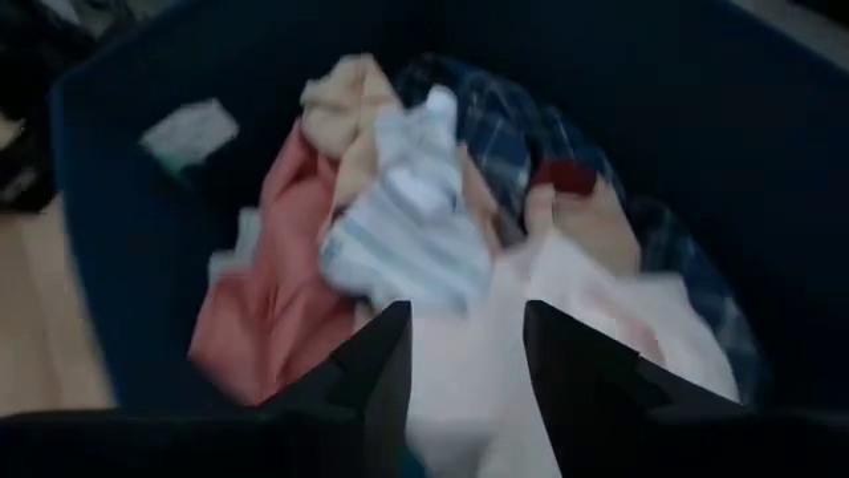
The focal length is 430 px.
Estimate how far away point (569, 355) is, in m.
0.078
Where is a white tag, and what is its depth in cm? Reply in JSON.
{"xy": [199, 128], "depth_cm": 27.4}
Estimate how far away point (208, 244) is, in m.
0.270
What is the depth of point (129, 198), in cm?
22.5
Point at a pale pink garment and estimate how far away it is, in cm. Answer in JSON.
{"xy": [275, 320], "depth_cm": 22.2}
